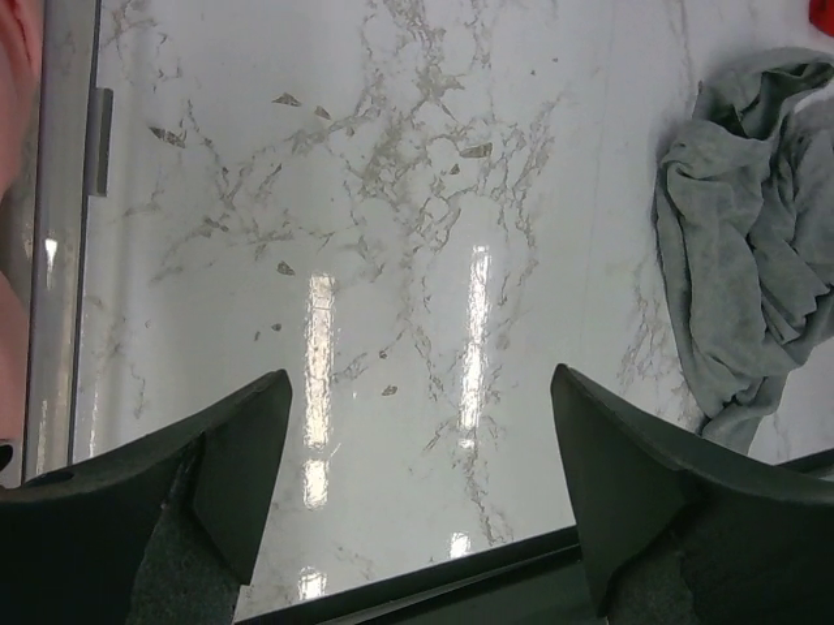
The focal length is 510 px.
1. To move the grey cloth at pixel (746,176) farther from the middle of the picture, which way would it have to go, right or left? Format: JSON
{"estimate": "right"}
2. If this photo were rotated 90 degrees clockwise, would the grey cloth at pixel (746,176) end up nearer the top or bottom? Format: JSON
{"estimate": "bottom"}
